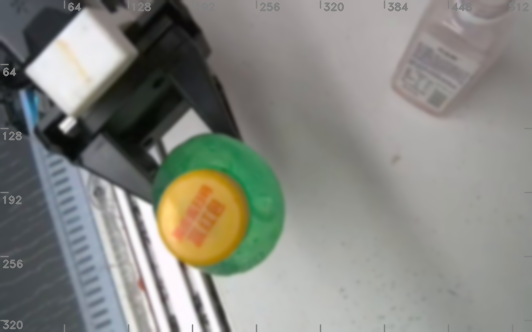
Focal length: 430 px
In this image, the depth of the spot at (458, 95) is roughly 0.405 m.
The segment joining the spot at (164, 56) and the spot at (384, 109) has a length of 0.294 m.
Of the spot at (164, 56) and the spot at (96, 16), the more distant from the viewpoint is the spot at (164, 56).
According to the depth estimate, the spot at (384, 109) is 0.461 m from the camera.
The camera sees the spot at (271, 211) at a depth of 0.213 m.
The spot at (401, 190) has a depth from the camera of 0.439 m.
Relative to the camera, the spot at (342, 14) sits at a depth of 0.491 m.
